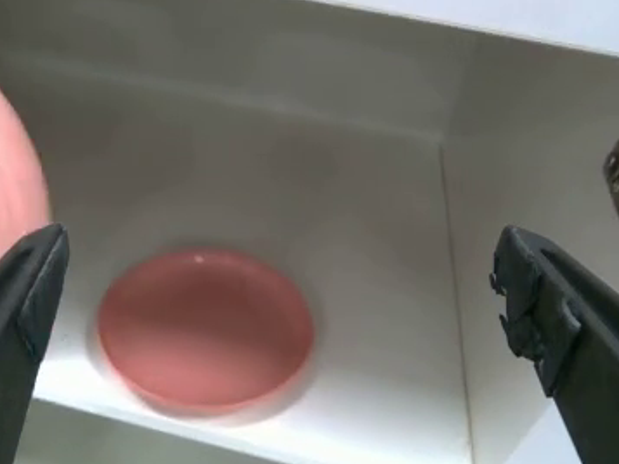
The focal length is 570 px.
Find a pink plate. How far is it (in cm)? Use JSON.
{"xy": [207, 329], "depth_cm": 44.1}
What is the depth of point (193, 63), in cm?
74.2
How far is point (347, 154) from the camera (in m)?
0.67
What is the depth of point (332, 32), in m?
0.68
